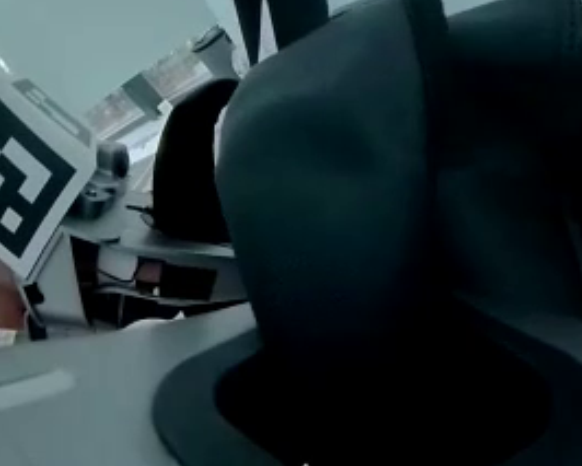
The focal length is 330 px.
viewer distance to the spot at (178, 18) (m)	1.31
estimated depth of the spot at (103, 110) (m)	2.09
the spot at (173, 9) camera range (m)	1.27
depth reading for the spot at (132, 5) (m)	1.30
the spot at (103, 110) / the spot at (173, 9) distance (m)	1.10
the spot at (149, 64) distance from viewpoint (m)	1.58
